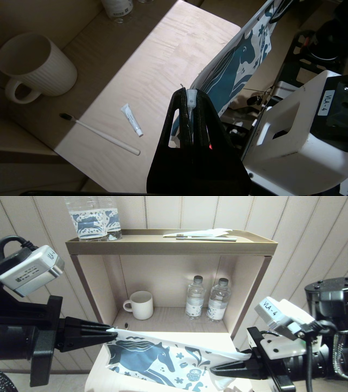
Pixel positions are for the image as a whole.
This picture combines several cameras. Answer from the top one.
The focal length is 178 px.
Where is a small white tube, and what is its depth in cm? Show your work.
Pixel: (132, 119)
Opposite edges: (123, 105), (139, 136)
Apparent span = sqrt((139 - 123)**2 + (136 - 105)**2) = 35 px
Real span ~ 7.4 cm
Depth = focal length * real span / apparent span = 178 * 7.4 / 35 = 37.6 cm
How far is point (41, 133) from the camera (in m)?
0.349
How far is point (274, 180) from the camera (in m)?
0.379
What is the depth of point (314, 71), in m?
0.518
